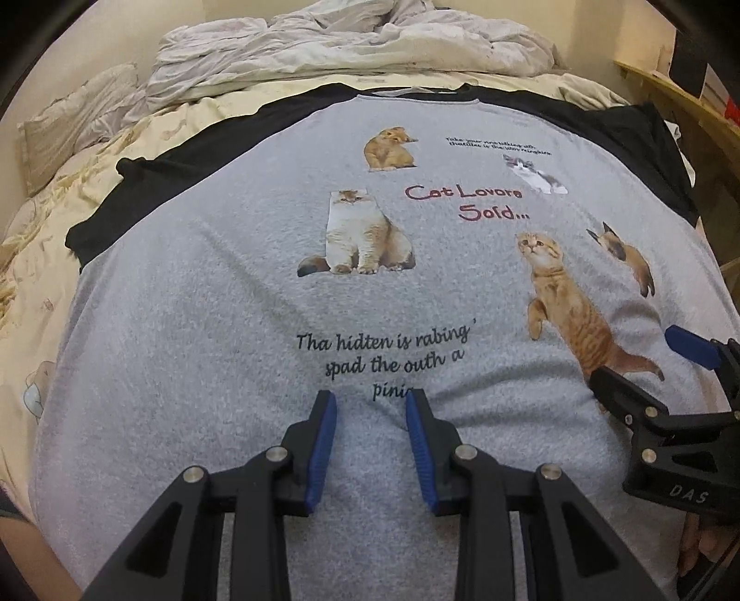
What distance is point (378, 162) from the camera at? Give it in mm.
About 189 mm.
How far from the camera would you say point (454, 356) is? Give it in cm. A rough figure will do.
11 cm, roughly.
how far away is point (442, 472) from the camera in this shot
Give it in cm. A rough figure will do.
It's 7 cm away.
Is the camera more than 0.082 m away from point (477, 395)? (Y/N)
Y
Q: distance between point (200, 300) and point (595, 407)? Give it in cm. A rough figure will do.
About 20 cm, straight-line.
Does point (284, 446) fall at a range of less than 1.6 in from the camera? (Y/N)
N
